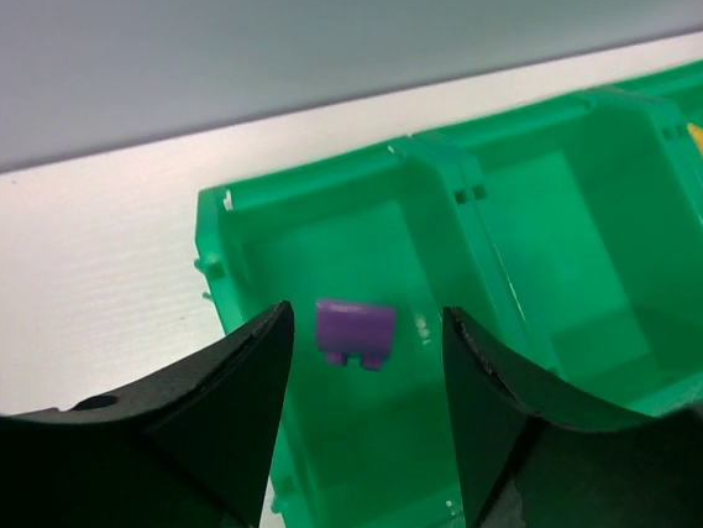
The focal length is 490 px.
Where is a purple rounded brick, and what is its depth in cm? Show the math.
Position in the image: (350, 328)
Edge pixels: (316, 329), (392, 340)
Size in pixels = sqrt((392 - 316)^2 + (340 - 329)^2) = 77 px
True size ≈ 3.8 cm
Distance = focal length * true size / size in pixels = 490 * 3.8 / 77 = 24.2 cm
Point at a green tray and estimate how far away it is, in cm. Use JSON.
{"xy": [568, 217], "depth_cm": 31.5}
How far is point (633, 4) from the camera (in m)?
0.315
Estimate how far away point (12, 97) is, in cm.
22.1
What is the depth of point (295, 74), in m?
0.273
